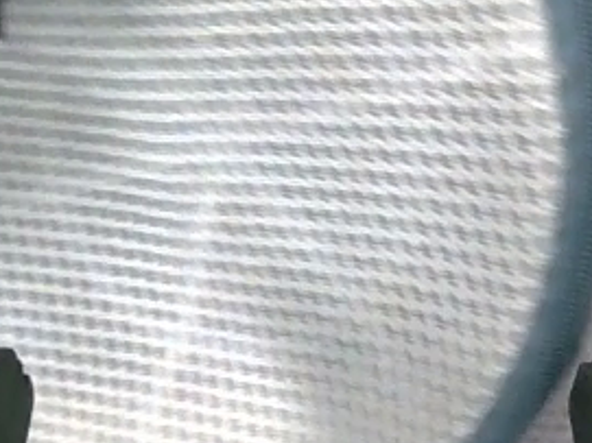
- The surface at x=121, y=70 and the surface at x=442, y=110: distance? Reply in plain English.
- About 2.8 inches apart.
- distance camera the surface at x=298, y=1
Reply in plain English.
- It's about 6.7 inches away.
- Which would the camera see as farther away: the surface at x=462, y=234 or the surface at x=121, y=70? Reply in plain English.
- The surface at x=121, y=70 is deeper.
- How far is the surface at x=7, y=324 from where the picture was taken? Reply in plain English.
- I'd estimate 8.3 inches.
- Distance of the surface at x=79, y=372 from the lens? Reply in plain English.
- I'd say 8.2 inches.
- Between the surface at x=442, y=110 and the surface at x=156, y=149, which is at greater depth? Reply in plain English.
- The surface at x=156, y=149 is further.
